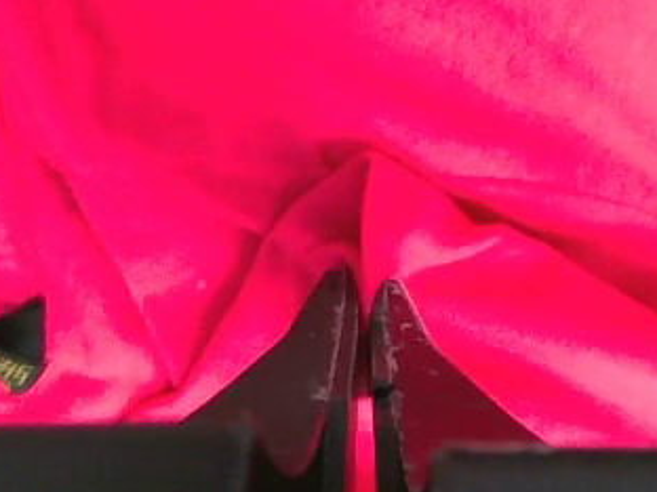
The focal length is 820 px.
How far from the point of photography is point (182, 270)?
153mm

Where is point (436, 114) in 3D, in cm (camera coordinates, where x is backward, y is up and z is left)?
(-15.1, 2.5, -2.0)

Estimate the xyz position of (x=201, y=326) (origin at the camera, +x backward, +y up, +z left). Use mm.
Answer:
(-159, -15, 24)

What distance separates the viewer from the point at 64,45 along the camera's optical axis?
0.415ft

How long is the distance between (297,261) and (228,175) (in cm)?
2.1

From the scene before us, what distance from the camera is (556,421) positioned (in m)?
0.176

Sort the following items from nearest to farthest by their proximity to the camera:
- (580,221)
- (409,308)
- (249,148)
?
(409,308), (249,148), (580,221)

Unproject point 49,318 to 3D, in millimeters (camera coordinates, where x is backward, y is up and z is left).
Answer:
(-149, -13, 49)

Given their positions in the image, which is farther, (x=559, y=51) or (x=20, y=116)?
(x=559, y=51)

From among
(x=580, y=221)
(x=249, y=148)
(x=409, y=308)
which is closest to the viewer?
(x=409, y=308)

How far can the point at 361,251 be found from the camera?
146 mm

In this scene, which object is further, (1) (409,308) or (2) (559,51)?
(2) (559,51)

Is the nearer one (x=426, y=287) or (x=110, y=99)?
(x=110, y=99)

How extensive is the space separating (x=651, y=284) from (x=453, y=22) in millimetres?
91

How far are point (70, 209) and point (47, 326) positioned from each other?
0.075 feet

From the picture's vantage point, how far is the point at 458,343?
161mm

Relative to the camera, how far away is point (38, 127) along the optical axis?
13.0 centimetres

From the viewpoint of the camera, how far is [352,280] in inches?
5.36

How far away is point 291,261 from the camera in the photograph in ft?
0.503

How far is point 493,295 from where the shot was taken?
6.50 inches

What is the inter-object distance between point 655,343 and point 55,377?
12.6 cm

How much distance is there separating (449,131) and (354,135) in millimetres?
19
